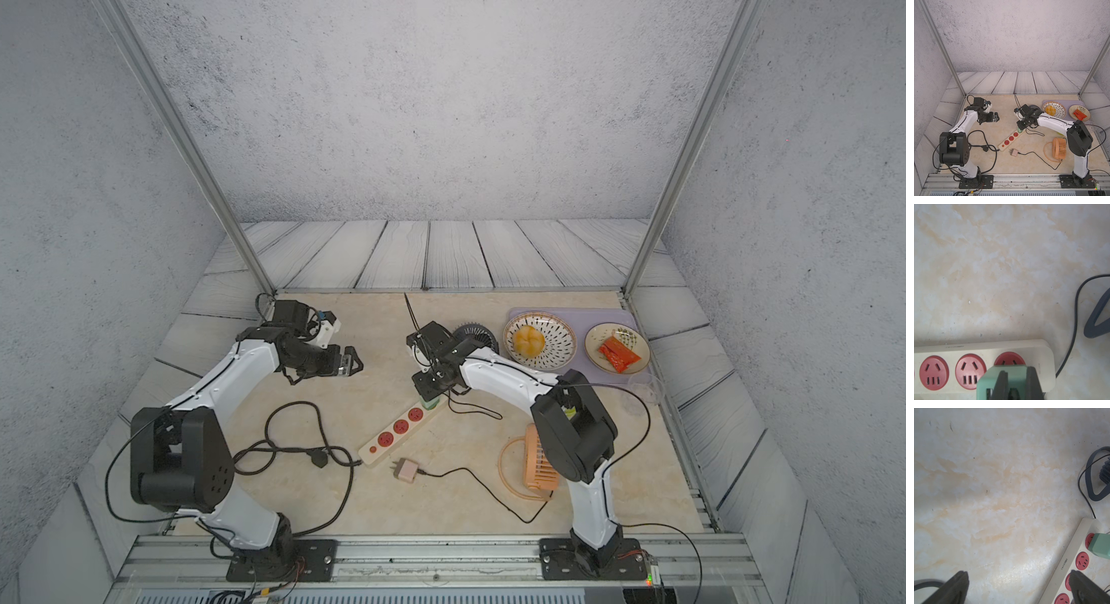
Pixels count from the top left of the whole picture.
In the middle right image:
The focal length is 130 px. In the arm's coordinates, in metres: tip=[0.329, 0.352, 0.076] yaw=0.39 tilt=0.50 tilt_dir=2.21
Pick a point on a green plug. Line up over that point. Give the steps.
Green plug: pixel (985, 384)
Spot straight below the gripper: (1014, 353)
Gap right in the image ≈ -0.016 m
Gap up in the image ≈ -0.004 m
Image right, in the arm's axes = (cos(yaw), sin(yaw)) = (cos(0.39), sin(0.39)) = (0.925, 0.380)
Image up, in the arm's axes = (-sin(yaw), cos(yaw)) = (-0.380, 0.925)
Move = gap right × image right + gap up × image up = -0.016 × (0.925, 0.380) + (-0.004) × (-0.380, 0.925) = (-0.013, -0.010) m
New position = tip + move = (0.329, 0.352) + (-0.013, -0.010) = (0.316, 0.342) m
Distance to move = √((-0.013)² + (-0.010)²) = 0.016 m
Lined up already (within 0.02 m)? 0.016 < 0.02, so yes
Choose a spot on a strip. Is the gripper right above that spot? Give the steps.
Strip: pixel (952, 350)
Spot straight below the gripper: (1014, 353)
Gap right in the image ≈ -0.069 m
Gap up in the image ≈ -0.003 m
Image right, in the arm's axes = (cos(yaw), sin(yaw)) = (cos(0.39), sin(0.39)) = (0.925, 0.380)
Image up, in the arm's axes = (-sin(yaw), cos(yaw)) = (-0.380, 0.925)
Move = gap right × image right + gap up × image up = -0.069 × (0.925, 0.380) + (-0.003) × (-0.380, 0.925) = (-0.063, -0.029) m
New position = tip + move = (0.329, 0.352) + (-0.063, -0.029) = (0.266, 0.323) m
Distance to move = √((-0.063)² + (-0.029)²) = 0.069 m
Lined up (within 0.02 m)? 0.069 ≥ 0.02, so no
